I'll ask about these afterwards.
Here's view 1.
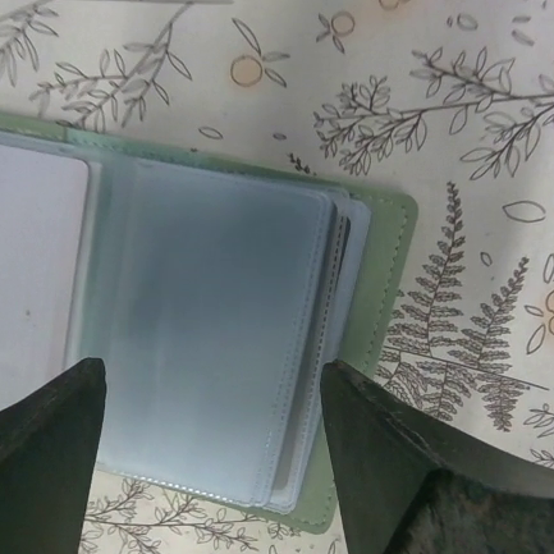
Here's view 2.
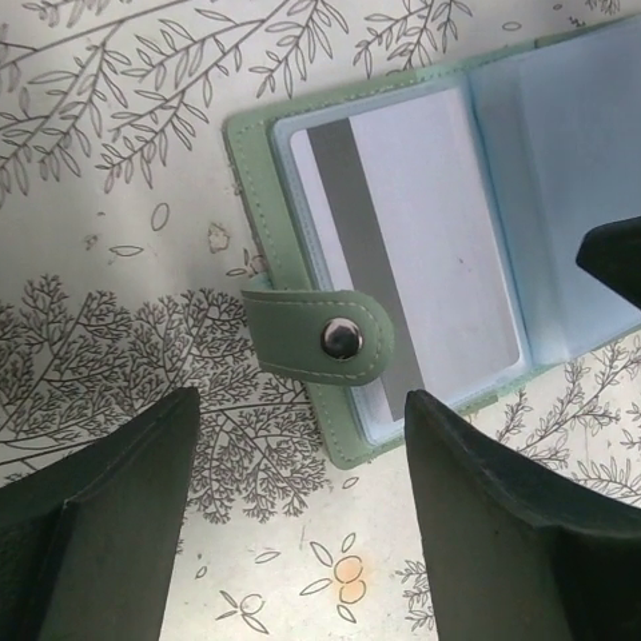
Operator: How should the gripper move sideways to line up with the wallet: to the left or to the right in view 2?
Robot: Right.
